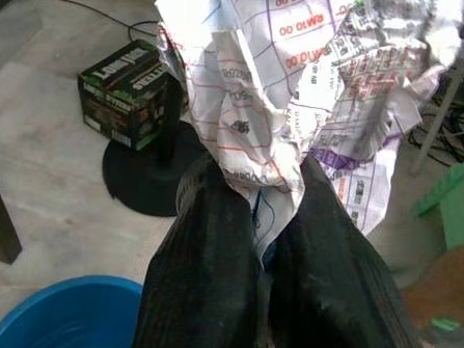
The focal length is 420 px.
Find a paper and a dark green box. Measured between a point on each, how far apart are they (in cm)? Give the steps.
Paper: pixel (312, 15), depth ≈ 6.4 cm
Dark green box: pixel (120, 89), depth ≈ 92.8 cm
Difference in the image plane ≈ 24.1 cm
Depth difference = 92.8 - 6.4 = 86.4 cm
Straight-line distance = √(difference in the image plane² + depth difference²) = √(24.1² + 86.4²) = 89.7 cm
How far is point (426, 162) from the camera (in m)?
1.158
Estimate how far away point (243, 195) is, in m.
0.067
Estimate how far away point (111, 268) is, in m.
0.834
